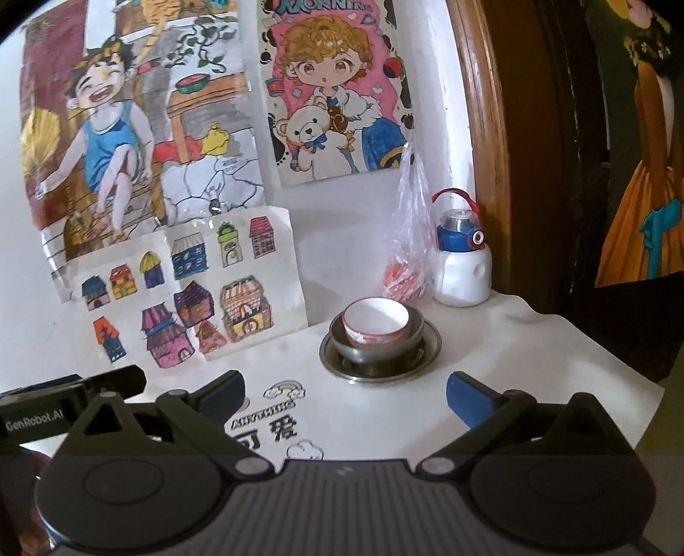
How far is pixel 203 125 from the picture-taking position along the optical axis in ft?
1.22

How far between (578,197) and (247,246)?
68.9 cm

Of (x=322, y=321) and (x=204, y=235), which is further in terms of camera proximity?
(x=322, y=321)

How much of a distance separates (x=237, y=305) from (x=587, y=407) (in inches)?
19.30

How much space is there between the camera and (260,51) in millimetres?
357

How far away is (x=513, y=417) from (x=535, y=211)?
0.58 metres

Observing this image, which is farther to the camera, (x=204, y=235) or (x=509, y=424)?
(x=204, y=235)

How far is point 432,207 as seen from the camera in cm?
46.4

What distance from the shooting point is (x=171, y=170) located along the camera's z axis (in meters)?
0.38

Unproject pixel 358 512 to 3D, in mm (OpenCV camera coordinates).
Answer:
(2, 35, 43)

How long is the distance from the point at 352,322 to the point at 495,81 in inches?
18.19

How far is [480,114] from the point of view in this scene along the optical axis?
0.45m

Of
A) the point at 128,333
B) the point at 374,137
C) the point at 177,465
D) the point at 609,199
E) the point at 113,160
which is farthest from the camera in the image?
the point at 609,199

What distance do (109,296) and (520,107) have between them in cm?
75.1

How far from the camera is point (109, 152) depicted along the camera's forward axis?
0.32 m

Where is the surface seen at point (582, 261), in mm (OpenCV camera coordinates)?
(565, -87, 601)

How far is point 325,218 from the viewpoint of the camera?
1.665ft

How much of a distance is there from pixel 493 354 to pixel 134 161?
0.58 m

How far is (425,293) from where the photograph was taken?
53.9 centimetres

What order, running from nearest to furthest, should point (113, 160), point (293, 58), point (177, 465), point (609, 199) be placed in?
point (177, 465) < point (113, 160) < point (293, 58) < point (609, 199)

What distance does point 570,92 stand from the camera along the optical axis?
1.422 ft

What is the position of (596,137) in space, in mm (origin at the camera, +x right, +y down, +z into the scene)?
(561, -360, 471)

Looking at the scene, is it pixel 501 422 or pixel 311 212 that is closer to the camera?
pixel 501 422
